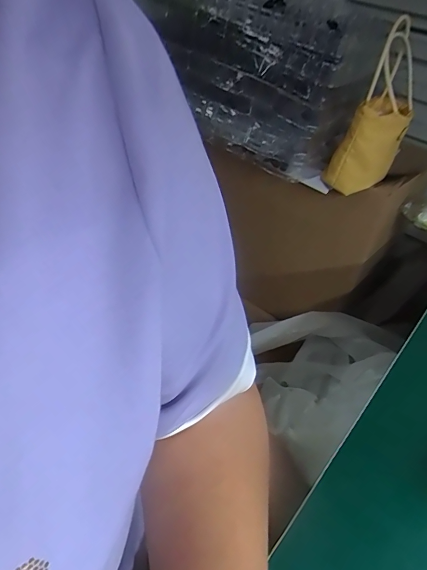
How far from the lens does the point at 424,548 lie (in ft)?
0.934

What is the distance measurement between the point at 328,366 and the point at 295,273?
214mm

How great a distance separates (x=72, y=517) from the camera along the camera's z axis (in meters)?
0.150

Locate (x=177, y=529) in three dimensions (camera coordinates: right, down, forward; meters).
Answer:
(-0.020, 0.137, 0.216)

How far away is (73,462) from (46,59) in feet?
0.483

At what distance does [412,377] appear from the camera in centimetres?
39.5

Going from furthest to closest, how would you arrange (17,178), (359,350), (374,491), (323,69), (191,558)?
1. (359,350)
2. (323,69)
3. (374,491)
4. (191,558)
5. (17,178)

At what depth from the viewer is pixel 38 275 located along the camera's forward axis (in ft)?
0.443

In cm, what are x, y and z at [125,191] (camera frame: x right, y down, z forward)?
(-3.4, -3.6, 15.0)

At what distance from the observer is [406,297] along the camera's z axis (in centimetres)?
111.7

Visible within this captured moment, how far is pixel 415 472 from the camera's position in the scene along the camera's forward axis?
324mm

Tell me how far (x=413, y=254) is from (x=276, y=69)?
615 mm

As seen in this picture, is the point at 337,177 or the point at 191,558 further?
the point at 337,177

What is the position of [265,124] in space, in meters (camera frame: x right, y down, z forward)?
(0.087, -0.267, 0.639)

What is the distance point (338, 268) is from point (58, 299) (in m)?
0.713

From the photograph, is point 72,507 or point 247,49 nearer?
point 72,507

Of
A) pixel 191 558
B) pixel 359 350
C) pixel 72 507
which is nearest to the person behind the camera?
pixel 72 507

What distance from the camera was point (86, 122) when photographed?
5.57 inches

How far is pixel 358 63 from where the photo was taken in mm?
659

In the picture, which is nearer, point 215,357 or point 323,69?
point 215,357

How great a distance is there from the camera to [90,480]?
0.504 feet

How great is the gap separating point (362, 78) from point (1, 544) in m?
0.750

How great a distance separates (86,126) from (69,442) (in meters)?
0.119
